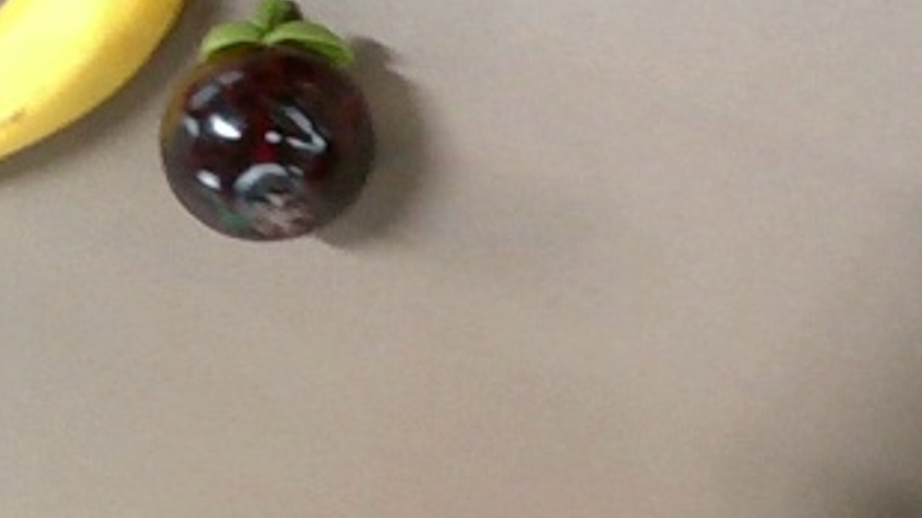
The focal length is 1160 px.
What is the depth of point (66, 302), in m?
0.410
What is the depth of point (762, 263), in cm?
34.1
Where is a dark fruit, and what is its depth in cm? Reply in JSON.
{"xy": [263, 141], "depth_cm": 31.9}
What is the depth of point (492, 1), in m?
0.344
